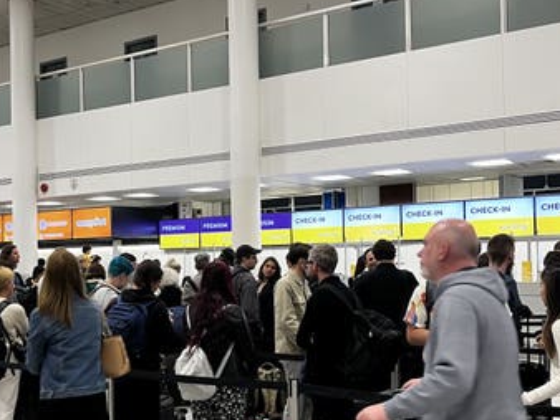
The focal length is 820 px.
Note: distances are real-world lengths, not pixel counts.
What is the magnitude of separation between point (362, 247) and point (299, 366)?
6666 mm

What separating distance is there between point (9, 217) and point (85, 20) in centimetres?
478

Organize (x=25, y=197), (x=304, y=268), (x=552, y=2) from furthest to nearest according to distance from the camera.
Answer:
1. (x=25, y=197)
2. (x=552, y=2)
3. (x=304, y=268)

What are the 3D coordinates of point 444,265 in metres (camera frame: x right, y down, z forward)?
(0.62, 0.21, 3.14)

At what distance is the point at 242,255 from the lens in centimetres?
862

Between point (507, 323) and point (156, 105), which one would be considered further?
point (156, 105)

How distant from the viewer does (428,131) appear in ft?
38.5

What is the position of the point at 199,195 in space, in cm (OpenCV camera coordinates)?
(-163, -28, 1646)

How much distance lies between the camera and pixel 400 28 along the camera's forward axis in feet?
39.5

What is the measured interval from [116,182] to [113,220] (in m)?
1.80

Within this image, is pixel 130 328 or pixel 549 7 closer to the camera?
pixel 130 328

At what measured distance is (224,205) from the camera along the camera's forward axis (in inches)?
724

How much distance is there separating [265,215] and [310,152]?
2682 millimetres

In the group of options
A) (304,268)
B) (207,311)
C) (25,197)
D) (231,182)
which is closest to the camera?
(207,311)

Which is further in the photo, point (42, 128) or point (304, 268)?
point (42, 128)

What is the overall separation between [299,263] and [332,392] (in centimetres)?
272

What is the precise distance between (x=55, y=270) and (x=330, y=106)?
8.79 metres

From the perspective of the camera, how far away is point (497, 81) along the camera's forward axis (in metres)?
11.2

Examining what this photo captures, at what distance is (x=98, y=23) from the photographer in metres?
18.5

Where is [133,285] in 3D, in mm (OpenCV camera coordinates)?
(-1061, 545, 5817)

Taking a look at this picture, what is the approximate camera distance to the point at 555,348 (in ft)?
14.1

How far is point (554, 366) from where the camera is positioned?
431 cm

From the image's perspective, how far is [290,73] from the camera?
1303cm
